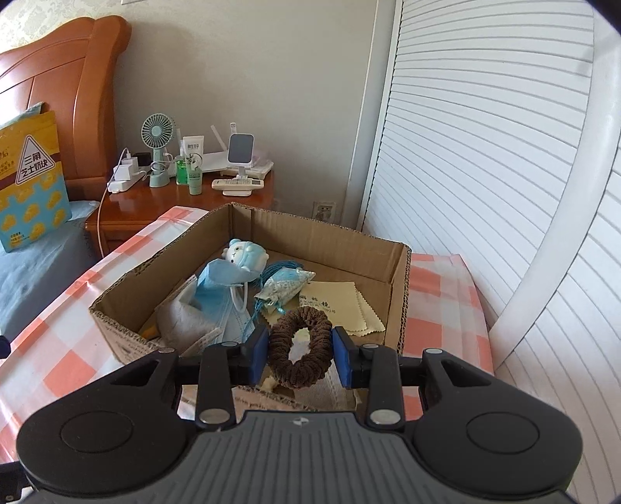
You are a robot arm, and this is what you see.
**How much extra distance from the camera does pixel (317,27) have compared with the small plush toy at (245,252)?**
The depth gap between the small plush toy at (245,252) and the farther pixel (317,27) is 354 mm.

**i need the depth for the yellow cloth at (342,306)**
The depth of the yellow cloth at (342,306) is 322 mm.

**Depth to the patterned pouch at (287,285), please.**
The patterned pouch at (287,285) sits 306 mm from the camera.

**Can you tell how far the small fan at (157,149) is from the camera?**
The small fan at (157,149) is at a depth of 700 mm.

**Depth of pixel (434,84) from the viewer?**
From the lens, pixel (434,84) is about 512 mm away.

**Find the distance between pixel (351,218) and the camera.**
Pixel (351,218) has a depth from the camera of 1086 mm.

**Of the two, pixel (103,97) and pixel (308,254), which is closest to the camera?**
Between pixel (103,97) and pixel (308,254), the one that comes first in depth is pixel (308,254).

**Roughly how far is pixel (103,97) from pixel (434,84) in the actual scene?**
The vector from pixel (103,97) to pixel (434,84) has a length of 881 mm.

